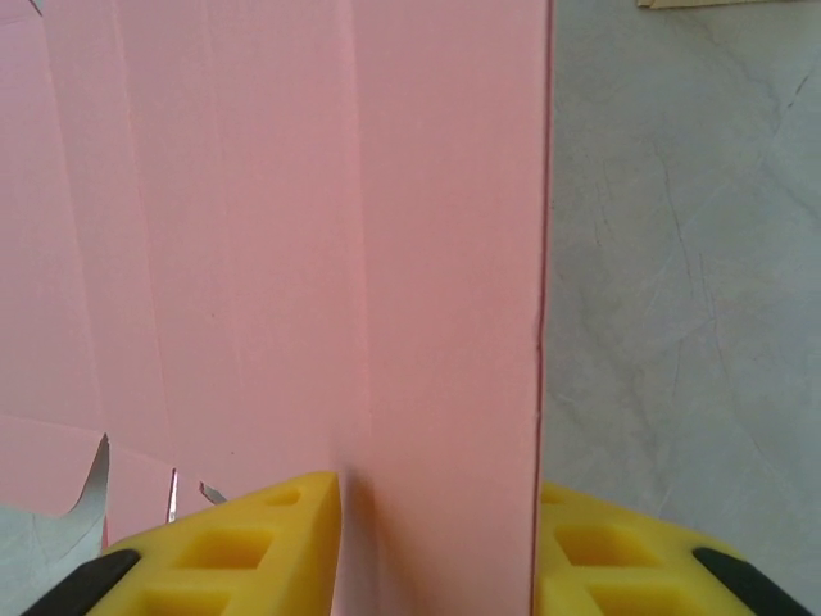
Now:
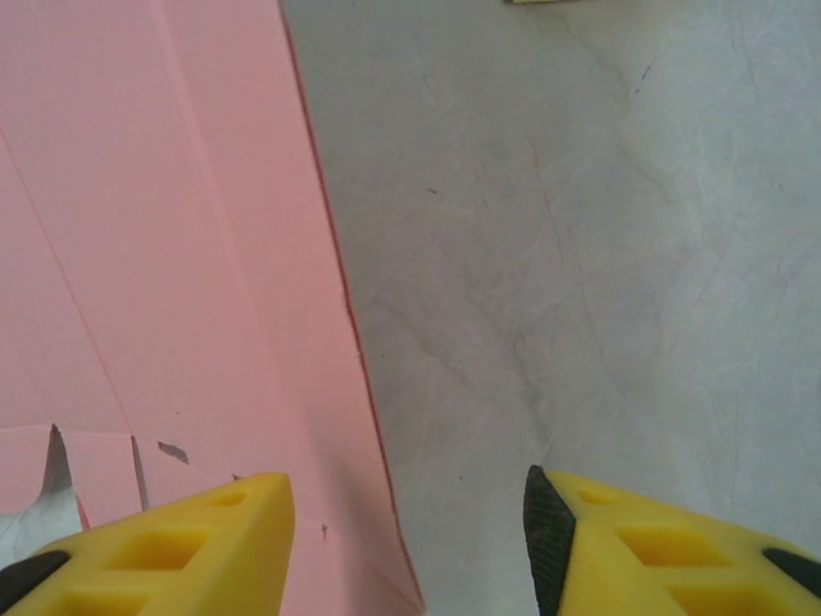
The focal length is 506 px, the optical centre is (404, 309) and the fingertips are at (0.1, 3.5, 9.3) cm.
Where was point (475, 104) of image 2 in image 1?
[600, 115]
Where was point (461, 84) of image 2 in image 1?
[585, 93]
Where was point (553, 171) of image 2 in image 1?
[686, 191]
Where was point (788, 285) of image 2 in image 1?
out of view
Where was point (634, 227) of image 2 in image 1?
[780, 258]
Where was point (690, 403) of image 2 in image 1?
out of view
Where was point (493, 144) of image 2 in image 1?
[619, 159]
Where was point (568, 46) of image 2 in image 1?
[710, 55]
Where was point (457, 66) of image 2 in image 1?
[582, 73]
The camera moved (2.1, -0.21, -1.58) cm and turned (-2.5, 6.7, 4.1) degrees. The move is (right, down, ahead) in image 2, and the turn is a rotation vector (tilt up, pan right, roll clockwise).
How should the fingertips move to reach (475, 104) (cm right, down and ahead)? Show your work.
Same point in image 1: (600, 115)
Lens distortion: small
Corrected for the turn = (600, 115) rotated by (2.5, -6.7, -4.1) degrees = (523, 85)
Disparity in x = 523 - 475 = 48 px
Pixels from centre = 523 - 404 = 119 px
Depth = (focal length * move right - pixels from centre * move ahead) / disparity = (506 * 2.1 - 119 * (-1.58)) / 48 = (1062.6 - (-188.02)) / 48 = 1250.62 / 48 = 26.1 cm
Right of the camera = (x - centre x) * depth / focal length = (475 - 404) * 26.1 / 506 = 3.7 cm
Down from the camera = (y - centre y) * depth / focal length = (104 - 309) * 26.1 / 506 = -10.6 cm
From the fingertips = (right, down, depth) - fingertips = (3.7, -10.6, 26.1) - (0.1, 3.5, 9.3) = (3.6, -14.1, 16.8) cm
Between the fingers? no
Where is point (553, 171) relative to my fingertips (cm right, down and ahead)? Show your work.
Same point in image 1: (686, 191)
Lens distortion: small
Corrected for the turn = (686, 191) rotated by (2.5, -6.7, -4.1) degrees = (606, 158)
Disparity in x = 606 - 553 = 53 px
Pixels from centre = 606 - 404 = 202 px
Depth = (focal length * move right - pixels from centre * move ahead) / disparity = (506 * 2.1 - 202 * (-1.58)) / 53 = (1062.6 - (-319.16)) / 53 = 1381.76 / 53 = 26.1 cm
Right of the camera = (x - centre x) * depth / focal length = (553 - 404) * 26.1 / 506 = 7.7 cm
Down from the camera = (y - centre y) * depth / focal length = (171 - 309) * 26.1 / 506 = -7.1 cm
From the fingertips = (right, down, depth) - fingertips = (7.7, -7.1, 26.1) - (0.1, 3.5, 9.3) = (7.6, -10.6, 16.8) cm
Between the fingers? no
